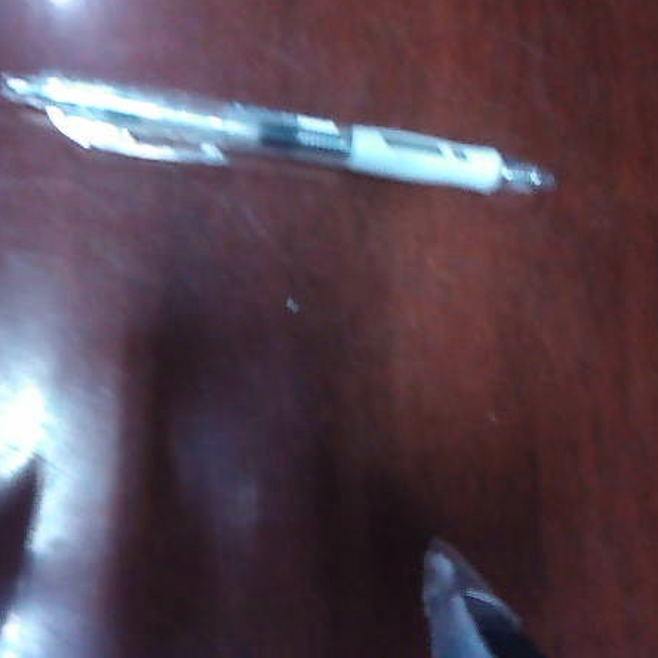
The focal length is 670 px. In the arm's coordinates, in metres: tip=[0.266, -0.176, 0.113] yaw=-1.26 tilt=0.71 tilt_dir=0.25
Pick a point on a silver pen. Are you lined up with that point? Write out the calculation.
Silver pen: pixel (160, 125)
Where the gripper would land if lowered straight down: (179, 519)
Offset right in the image: about -0.008 m
Offset up in the image: about 0.097 m
Image right, in the arm's axes = (cos(yaw), sin(yaw)) = (cos(-1.26), sin(-1.26)) = (0.306, -0.952)
Image up, in the arm's axes = (-sin(yaw), cos(yaw)) = (0.952, 0.306)
Move = offset right * image right + offset up * image up = -0.008 * (0.306, -0.952) + 0.097 * (0.952, 0.306) = (0.090, 0.037) m
Goal = tip + move = (0.266, -0.176) + (0.090, 0.037) = (0.356, -0.139) m
Length of the move = sqrt(0.090^2 + 0.037^2) = 0.097 m
Lined up (within 0.02 m)? 0.097 >= 0.02, so no
